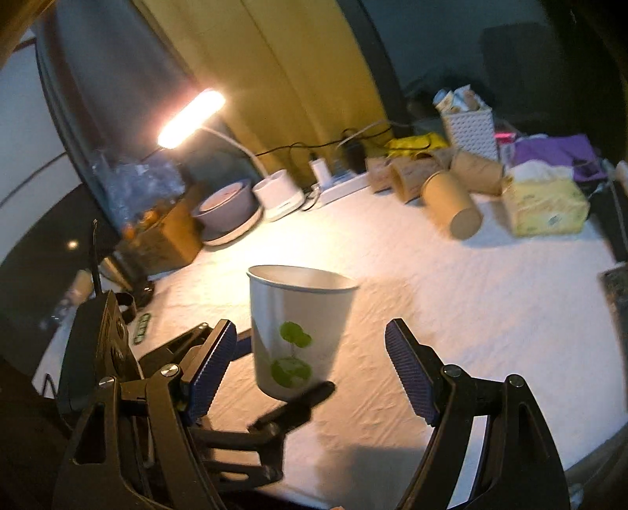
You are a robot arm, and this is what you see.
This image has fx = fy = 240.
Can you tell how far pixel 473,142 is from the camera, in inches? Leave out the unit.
13.5
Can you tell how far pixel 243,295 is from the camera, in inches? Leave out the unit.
14.9
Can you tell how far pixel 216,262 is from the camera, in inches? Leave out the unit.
19.6
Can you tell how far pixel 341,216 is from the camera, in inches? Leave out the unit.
17.4
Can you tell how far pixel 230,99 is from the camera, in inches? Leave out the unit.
16.6
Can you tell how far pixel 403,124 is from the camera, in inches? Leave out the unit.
18.2
